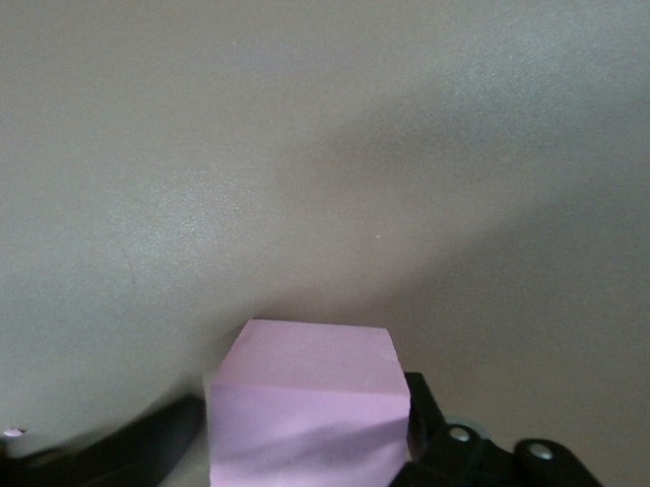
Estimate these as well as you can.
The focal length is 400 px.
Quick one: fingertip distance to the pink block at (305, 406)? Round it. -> Estimated at 5 centimeters.
